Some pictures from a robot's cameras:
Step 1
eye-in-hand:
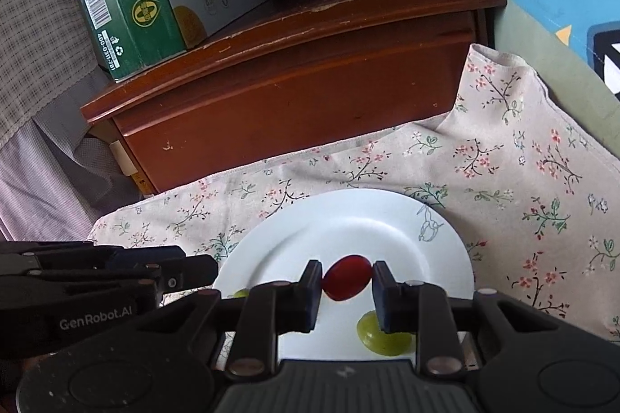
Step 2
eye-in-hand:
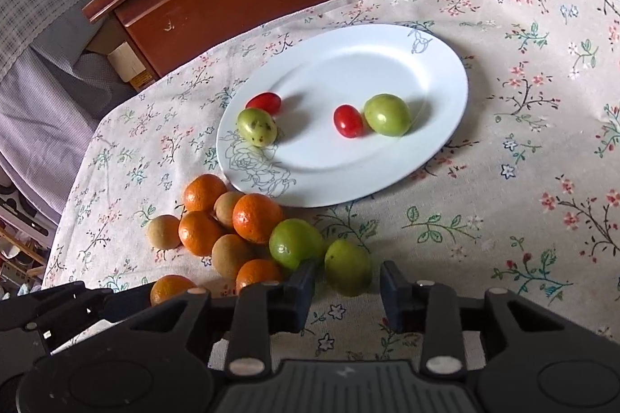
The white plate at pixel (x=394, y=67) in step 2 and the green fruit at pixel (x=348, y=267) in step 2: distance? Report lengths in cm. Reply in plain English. Around 19.1 centimeters, point to point.
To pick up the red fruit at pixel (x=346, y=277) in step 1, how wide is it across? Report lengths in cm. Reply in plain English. My estimate is 2.3 centimeters.
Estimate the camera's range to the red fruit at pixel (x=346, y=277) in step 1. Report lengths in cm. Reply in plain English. About 13.8 centimeters from the camera.
